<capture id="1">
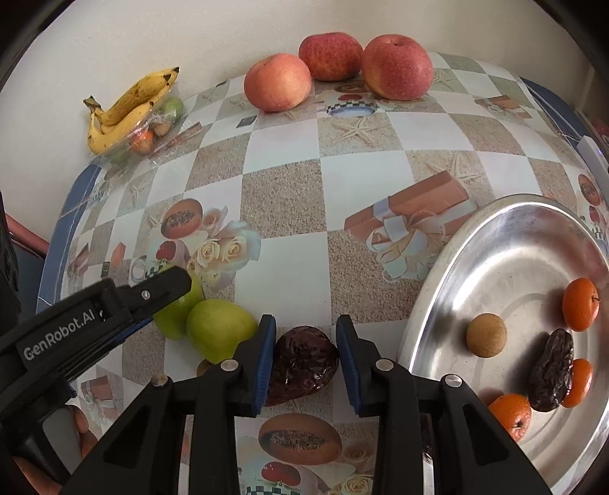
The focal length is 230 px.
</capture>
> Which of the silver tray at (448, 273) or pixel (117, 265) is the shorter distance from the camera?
the silver tray at (448, 273)
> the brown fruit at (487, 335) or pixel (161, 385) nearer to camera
pixel (161, 385)
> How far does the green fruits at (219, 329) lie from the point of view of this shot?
about 0.115 m
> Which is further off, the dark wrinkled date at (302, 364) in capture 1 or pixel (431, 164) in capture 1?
pixel (431, 164) in capture 1
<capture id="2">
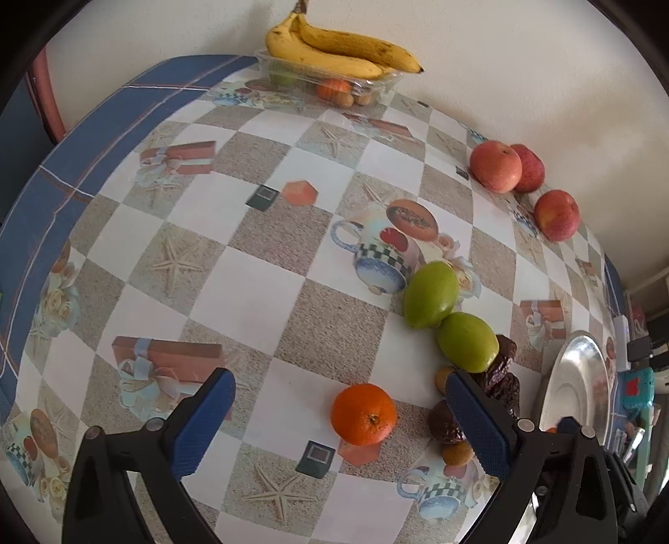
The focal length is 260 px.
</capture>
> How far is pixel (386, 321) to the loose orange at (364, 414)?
about 0.077 m
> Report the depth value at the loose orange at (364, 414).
about 0.132 m
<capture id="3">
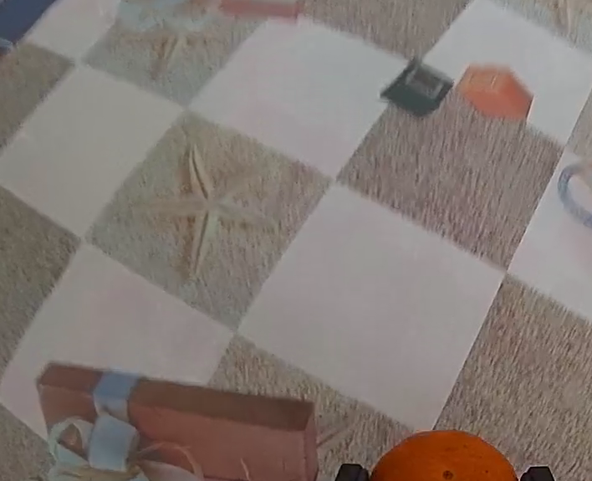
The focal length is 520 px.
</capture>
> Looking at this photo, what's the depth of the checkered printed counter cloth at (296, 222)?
about 0.171 m
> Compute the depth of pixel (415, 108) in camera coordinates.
about 0.187 m
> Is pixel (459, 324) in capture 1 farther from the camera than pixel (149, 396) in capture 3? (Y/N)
N
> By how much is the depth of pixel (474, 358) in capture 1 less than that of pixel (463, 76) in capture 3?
0.088 m
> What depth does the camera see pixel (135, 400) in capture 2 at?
about 0.126 m
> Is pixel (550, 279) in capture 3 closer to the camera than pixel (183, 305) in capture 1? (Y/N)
N
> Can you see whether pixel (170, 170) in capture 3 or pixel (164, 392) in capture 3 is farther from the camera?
pixel (170, 170) in capture 3
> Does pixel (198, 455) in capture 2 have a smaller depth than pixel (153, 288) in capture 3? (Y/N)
Y
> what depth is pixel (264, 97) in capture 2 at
about 0.254 m
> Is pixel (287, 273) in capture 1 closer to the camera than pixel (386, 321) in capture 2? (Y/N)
Y
